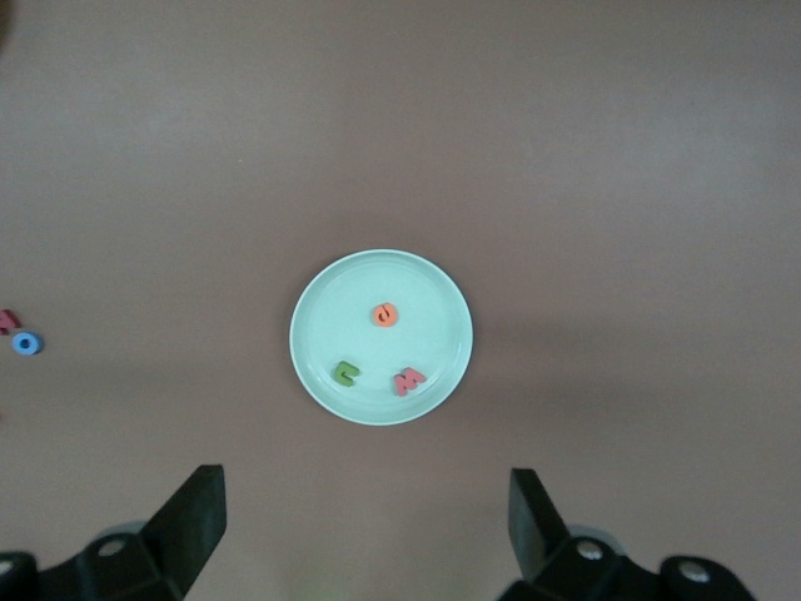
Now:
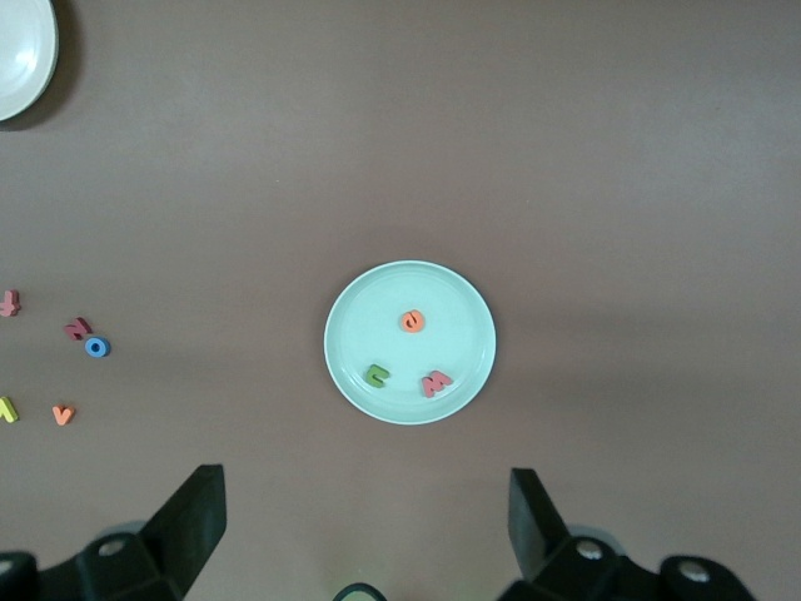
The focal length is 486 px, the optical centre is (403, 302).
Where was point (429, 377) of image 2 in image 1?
[402, 374]
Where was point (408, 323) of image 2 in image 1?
[380, 317]
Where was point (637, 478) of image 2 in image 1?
[611, 477]
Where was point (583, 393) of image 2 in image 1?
[560, 390]
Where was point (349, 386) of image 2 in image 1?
[316, 385]
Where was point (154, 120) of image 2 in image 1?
[100, 88]
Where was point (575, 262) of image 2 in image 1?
[552, 254]
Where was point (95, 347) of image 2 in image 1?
[25, 343]
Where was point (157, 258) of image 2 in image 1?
[101, 243]
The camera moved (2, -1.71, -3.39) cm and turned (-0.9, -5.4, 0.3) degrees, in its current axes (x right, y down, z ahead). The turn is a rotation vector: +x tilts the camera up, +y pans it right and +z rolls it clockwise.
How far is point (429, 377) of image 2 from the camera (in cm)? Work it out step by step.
Same point in image 1: (402, 374)
Lens distortion: small
With the camera's turn undone = (402, 374) rotated by (0.9, 5.4, -0.3) degrees = (448, 366)
Disparity in x = 448 − 429 = 19 px
Pixels from centre = 448 − 403 = 45 px
Depth = (focal length × move right − pixels from centre × move ahead) / disparity = (486 × 2 − 45 × (-3.39)) / 19 = (972 − (-152.55)) / 19 = 1124.55 / 19 = 59.2 cm
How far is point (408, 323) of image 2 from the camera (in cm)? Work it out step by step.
Same point in image 1: (380, 317)
Lens distortion: small
With the camera's turn undone = (380, 317) rotated by (0.9, 5.4, -0.3) degrees = (426, 309)
Disparity in x = 426 − 408 = 18 px
Pixels from centre = 426 − 403 = 23 px
Depth = (focal length × move right − pixels from centre × move ahead) / disparity = (486 × 2 − 23 × (-3.39)) / 18 = (972 − (-77.97)) / 18 = 1049.97 / 18 = 58.3 cm
